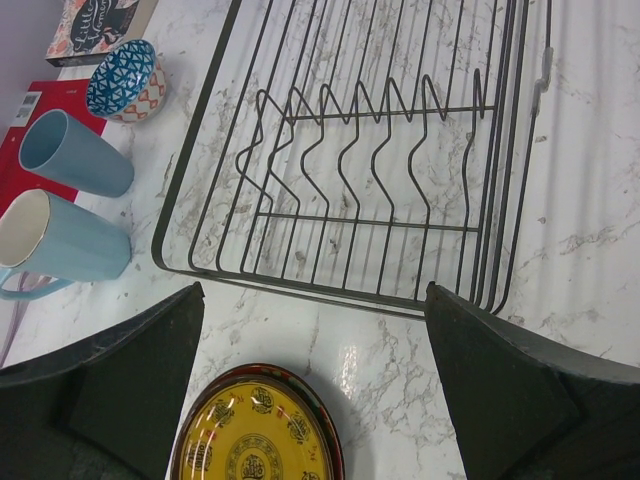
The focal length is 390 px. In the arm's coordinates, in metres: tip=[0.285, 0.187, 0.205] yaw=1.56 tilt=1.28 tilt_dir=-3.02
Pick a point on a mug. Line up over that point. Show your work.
Mug: at (61, 150)
Where the gripper would land: (409, 348)
Offset right in the image ≈ -0.330 m
Offset up in the image ≈ 0.210 m
Image right, in the arm's axes = (cos(yaw), sin(yaw)) = (cos(1.56), sin(1.56)) = (0.011, 1.000)
Image up, in the arm's axes = (-sin(yaw), cos(yaw)) = (-1.000, 0.011)
Move = offset right × image right + offset up × image up = -0.330 × (0.011, 1.000) + 0.210 × (-1.000, 0.011) = (-0.214, -0.328) m
New position = tip + move = (0.285, 0.187) + (-0.214, -0.328) = (0.071, -0.141) m
Length of the move = √((-0.214)² + (-0.328)²) = 0.392 m
Already lined up (within 0.02 m)? 0.392 ≥ 0.02, so no
